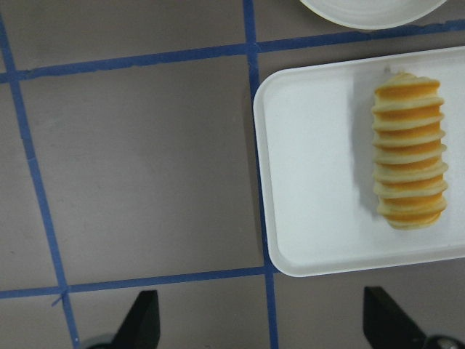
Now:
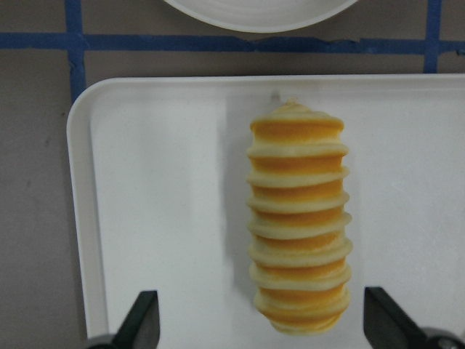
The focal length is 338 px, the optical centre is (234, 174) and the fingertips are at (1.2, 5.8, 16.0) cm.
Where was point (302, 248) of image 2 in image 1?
[416, 168]
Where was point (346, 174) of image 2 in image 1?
[442, 117]
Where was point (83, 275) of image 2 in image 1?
[264, 203]
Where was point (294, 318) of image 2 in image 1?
[411, 216]
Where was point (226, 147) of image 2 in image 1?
[353, 108]
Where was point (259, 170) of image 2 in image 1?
[384, 120]
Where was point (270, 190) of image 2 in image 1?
[394, 132]
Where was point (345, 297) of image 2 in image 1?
[444, 200]
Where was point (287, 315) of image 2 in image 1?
[405, 215]
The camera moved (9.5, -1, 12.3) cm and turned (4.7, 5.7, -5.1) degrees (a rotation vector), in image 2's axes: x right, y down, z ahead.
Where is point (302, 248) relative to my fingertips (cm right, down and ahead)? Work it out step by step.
Same point in image 1: (416, 168)
Lens distortion: small
With the camera's turn undone = (416, 168) rotated by (-4.7, -5.7, 5.1) degrees = (374, 209)
Disparity in x = 374 - 302 = 72 px
Pixels from centre = 374 - 234 = 140 px
Depth = (focal length * move right - pixels from centre * move ahead) / disparity = (338 * 9.5 - 140 * 12.3) / 72 = (3211 - 1722) / 72 = 1489 / 72 = 20.7 cm
Right of the camera = (x - centre x) * depth / focal length = (302 - 234) * 20.7 / 338 = 4.2 cm
Down from the camera = (y - centre y) * depth / focal length = (248 - 174) * 20.7 / 338 = 4.5 cm
From the fingertips = (right, down, depth) - fingertips = (4.2, 4.5, 20.7) - (1.2, 5.8, 16.0) = (3.0, -1.3, 4.7) cm
Is that point where the fingertips would close? no
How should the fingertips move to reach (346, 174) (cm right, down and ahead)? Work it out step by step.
Same point in image 1: (442, 117)
Lens distortion: small
With the camera's turn undone = (442, 117) rotated by (-4.7, -5.7, 5.1) degrees = (400, 164)
Disparity in x = 400 - 346 = 54 px
Pixels from centre = 400 - 234 = 166 px
Depth = (focal length * move right - pixels from centre * move ahead) / disparity = (338 * 9.5 - 166 * 12.3) / 54 = (3211 - 2041.8) / 54 = 1169.2 / 54 = 21.7 cm
Right of the camera = (x - centre x) * depth / focal length = (346 - 234) * 21.7 / 338 = 7.2 cm
Down from the camera = (y - centre y) * depth / focal length = (174 - 174) * 21.7 / 338 = 0.0 cm
From the fingertips = (right, down, depth) - fingertips = (7.2, 0.0, 21.7) - (1.2, 5.8, 16.0) = (6.0, -5.8, 5.7) cm
Is that point where the fingertips would close? no
